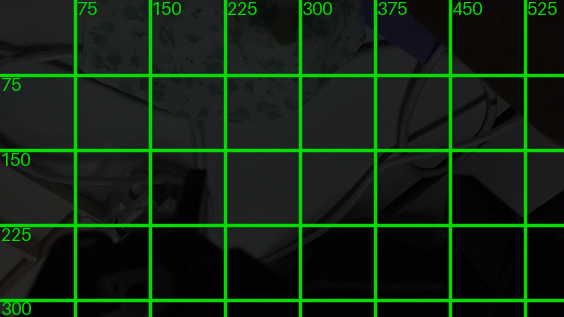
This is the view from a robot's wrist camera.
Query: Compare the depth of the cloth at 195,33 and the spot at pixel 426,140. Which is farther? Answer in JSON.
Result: {"result": "spot at pixel 426,140"}
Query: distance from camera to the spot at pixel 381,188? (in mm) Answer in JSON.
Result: {"result_mm": 550}
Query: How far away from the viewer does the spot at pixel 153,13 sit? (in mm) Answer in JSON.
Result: {"result_mm": 376}
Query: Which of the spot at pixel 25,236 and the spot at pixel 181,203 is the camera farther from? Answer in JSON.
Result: {"result": "spot at pixel 25,236"}
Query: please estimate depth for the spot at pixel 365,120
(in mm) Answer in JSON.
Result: {"result_mm": 484}
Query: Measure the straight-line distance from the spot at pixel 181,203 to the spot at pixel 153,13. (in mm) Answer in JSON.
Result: {"result_mm": 294}
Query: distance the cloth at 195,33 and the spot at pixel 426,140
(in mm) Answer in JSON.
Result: {"result_mm": 288}
